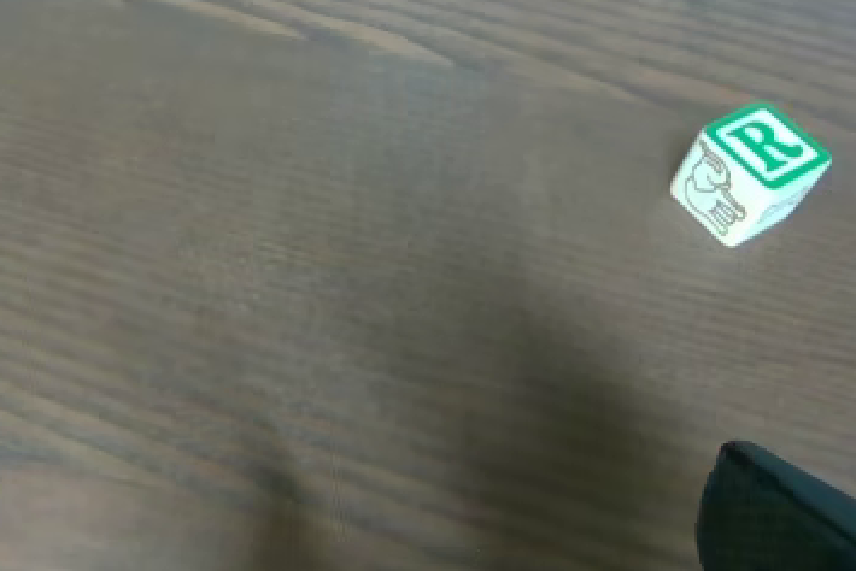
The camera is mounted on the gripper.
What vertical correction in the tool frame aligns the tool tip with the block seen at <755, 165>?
Down by 2.1 cm.
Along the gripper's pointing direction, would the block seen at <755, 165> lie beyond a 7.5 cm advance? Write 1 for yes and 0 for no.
1
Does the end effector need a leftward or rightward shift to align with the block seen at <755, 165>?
Right.
